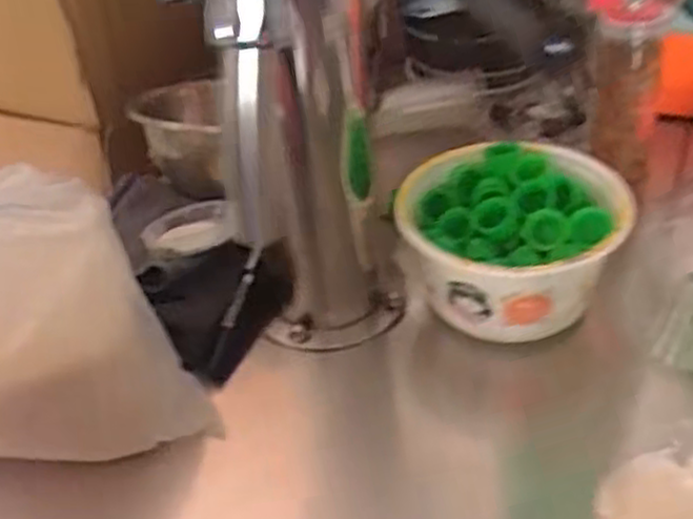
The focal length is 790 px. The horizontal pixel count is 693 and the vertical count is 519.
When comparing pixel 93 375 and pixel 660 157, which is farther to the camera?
pixel 660 157

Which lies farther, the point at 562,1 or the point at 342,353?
the point at 562,1

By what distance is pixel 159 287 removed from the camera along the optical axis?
0.650 meters

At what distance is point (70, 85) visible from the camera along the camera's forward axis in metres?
1.015

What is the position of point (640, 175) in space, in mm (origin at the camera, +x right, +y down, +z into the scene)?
(298, -85, 826)

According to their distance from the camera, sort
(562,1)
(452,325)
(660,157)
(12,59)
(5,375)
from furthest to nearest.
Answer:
(12,59), (562,1), (660,157), (452,325), (5,375)

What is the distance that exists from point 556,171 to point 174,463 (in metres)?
0.379

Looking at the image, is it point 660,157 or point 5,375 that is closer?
point 5,375

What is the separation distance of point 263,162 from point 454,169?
166 millimetres

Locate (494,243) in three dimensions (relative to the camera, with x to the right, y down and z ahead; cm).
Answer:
(11.5, -1.3, 62.6)

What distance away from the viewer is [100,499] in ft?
1.916

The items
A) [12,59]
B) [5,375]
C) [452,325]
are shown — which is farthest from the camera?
[12,59]

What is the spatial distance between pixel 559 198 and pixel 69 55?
2.152 feet

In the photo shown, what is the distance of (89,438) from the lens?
1.789 ft

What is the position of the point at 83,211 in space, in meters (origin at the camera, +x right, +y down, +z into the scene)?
(-0.193, -0.035, 0.567)

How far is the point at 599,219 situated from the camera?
60.6 centimetres

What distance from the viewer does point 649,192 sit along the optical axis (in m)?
0.828

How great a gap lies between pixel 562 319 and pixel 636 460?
0.170 metres

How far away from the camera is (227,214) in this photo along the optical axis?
699 millimetres

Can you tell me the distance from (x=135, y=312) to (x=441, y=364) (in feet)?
0.842

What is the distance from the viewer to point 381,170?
0.926m

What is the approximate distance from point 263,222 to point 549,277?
271 mm

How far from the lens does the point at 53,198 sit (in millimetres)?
577
